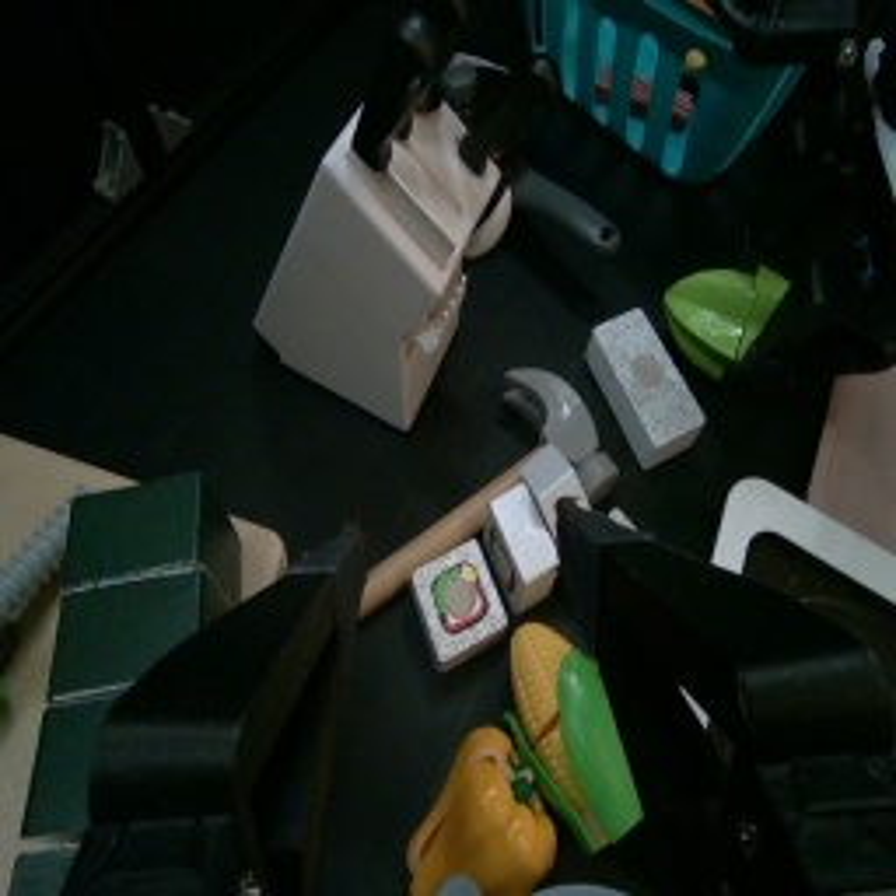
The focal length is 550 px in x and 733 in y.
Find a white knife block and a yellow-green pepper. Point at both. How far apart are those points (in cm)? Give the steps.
White knife block: pixel (369, 285), depth ≈ 26.7 cm
Yellow-green pepper: pixel (488, 827), depth ≈ 21.9 cm
Difference in the image plane ≈ 18.2 cm
Depth difference = 26.7 − 21.9 = 4.8 cm
Total distance = √(difference in the image plane² + depth difference²) = √(18.2² + 4.8²) = 18.8 cm
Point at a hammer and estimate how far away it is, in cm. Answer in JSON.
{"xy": [547, 404], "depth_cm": 30.7}
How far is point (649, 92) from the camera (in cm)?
37.1
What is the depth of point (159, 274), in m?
0.38
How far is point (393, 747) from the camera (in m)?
0.27
